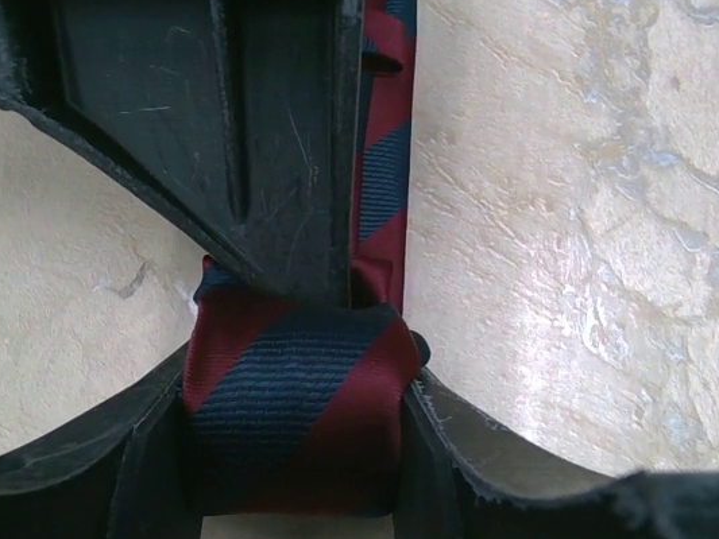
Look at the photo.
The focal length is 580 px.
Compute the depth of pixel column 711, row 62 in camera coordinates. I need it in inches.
7.3 inches
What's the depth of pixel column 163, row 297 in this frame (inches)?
6.2 inches
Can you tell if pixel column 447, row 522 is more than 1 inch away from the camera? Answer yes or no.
Yes
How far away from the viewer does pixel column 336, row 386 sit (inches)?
4.2 inches
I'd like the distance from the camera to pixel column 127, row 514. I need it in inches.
3.1 inches
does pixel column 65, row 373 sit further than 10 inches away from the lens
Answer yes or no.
No
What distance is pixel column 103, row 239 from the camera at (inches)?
6.3 inches
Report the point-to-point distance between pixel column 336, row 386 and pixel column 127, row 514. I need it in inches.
1.6 inches
